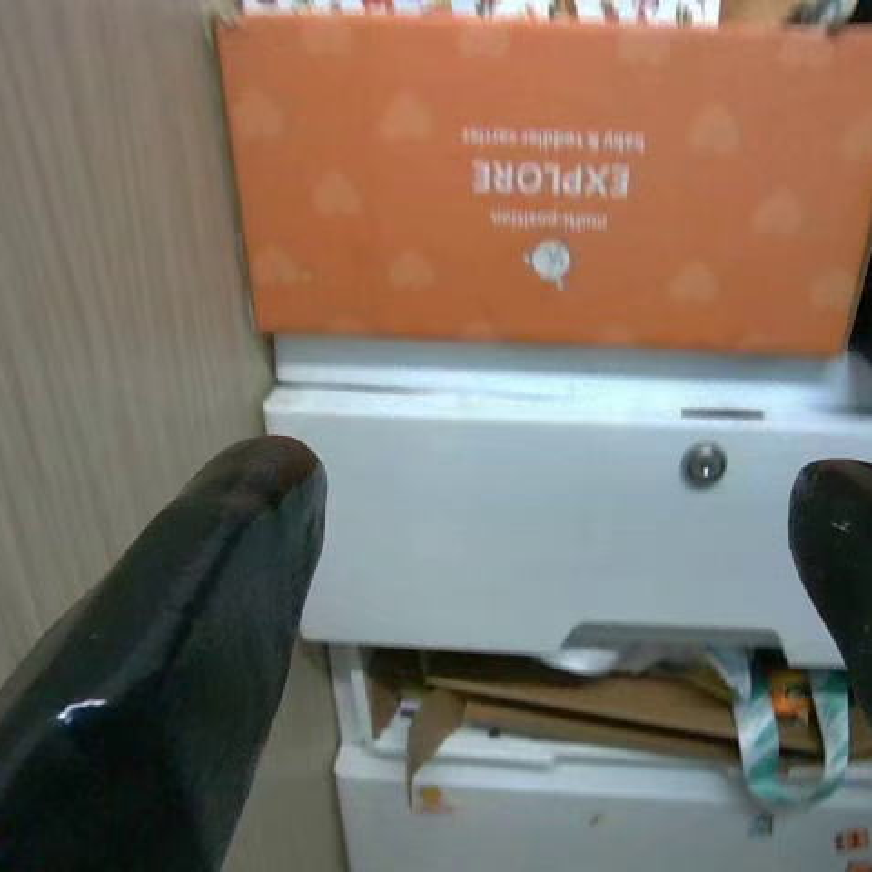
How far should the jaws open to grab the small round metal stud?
2.2 centimetres

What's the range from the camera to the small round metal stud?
35.4 centimetres

